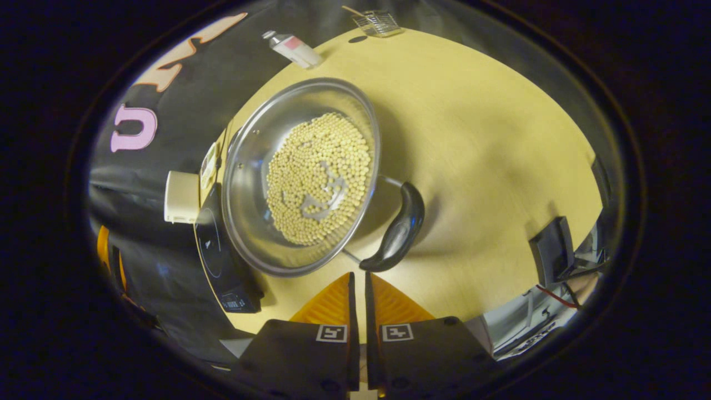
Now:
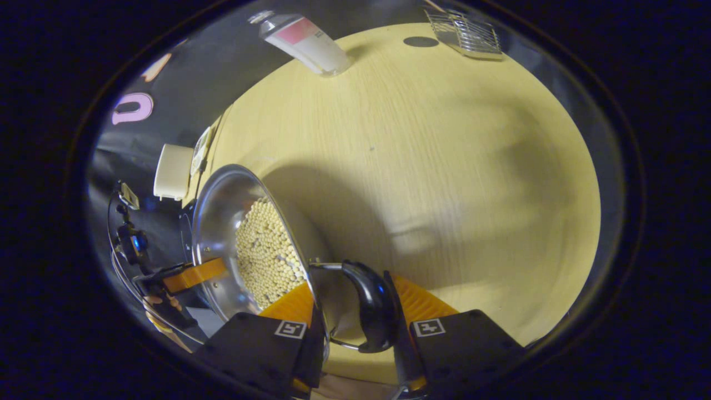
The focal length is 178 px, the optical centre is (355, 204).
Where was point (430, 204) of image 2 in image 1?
[393, 80]
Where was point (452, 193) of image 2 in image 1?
[400, 74]
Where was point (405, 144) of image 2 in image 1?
[368, 71]
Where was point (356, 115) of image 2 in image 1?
[338, 73]
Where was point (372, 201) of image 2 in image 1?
[364, 91]
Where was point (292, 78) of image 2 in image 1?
[286, 79]
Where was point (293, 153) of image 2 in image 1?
hidden
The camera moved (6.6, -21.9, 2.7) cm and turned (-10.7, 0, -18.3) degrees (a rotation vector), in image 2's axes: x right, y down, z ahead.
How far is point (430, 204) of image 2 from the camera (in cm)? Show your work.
Same point in image 1: (393, 80)
Lens distortion: too large to triangulate
Depth by eye ≈ 13.6 cm
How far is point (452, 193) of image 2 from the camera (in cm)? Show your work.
Same point in image 1: (400, 74)
Lens distortion: too large to triangulate
Depth by eye ≈ 12.9 cm
